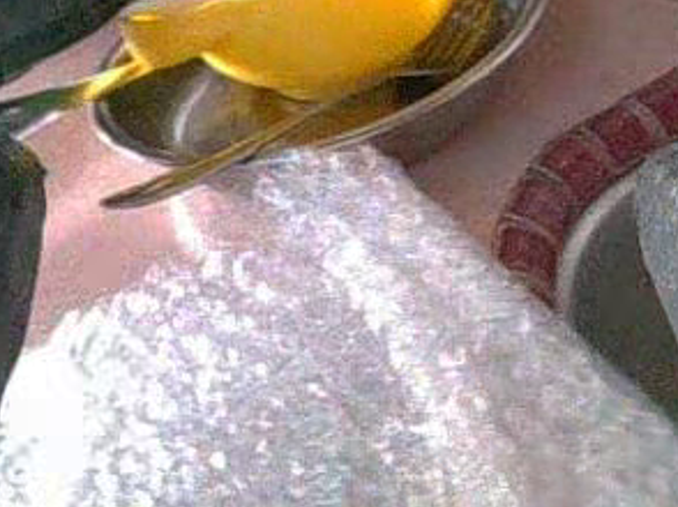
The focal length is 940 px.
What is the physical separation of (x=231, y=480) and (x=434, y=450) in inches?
1.70

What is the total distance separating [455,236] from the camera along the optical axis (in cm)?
21.9

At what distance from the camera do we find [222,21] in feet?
0.897

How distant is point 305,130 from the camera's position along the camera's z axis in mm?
301

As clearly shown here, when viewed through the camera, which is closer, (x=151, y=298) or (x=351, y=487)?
(x=351, y=487)

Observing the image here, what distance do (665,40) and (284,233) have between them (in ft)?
0.485

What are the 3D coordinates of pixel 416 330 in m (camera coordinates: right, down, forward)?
(0.017, 0.016, 0.206)

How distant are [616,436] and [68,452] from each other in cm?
12.4

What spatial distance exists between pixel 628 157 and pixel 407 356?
0.361ft

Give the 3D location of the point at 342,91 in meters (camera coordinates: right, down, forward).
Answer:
(0.001, -0.055, 0.303)

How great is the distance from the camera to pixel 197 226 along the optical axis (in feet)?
0.983

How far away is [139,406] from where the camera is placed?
222 millimetres

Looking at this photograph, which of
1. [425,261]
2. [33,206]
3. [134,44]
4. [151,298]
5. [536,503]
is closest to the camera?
[33,206]

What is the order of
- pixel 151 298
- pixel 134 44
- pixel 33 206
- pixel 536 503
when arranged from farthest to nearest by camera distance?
pixel 134 44 > pixel 151 298 > pixel 536 503 > pixel 33 206

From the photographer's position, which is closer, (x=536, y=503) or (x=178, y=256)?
(x=536, y=503)

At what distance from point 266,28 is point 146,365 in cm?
10.9

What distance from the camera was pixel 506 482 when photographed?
6.89 inches

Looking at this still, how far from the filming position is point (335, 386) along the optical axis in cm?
20.6

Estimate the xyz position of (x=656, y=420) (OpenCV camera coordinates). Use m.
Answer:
(0.056, 0.029, 0.170)

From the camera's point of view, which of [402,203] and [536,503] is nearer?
[536,503]

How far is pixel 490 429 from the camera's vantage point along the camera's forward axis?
0.183 metres

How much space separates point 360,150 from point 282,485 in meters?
0.089

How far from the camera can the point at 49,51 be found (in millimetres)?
247
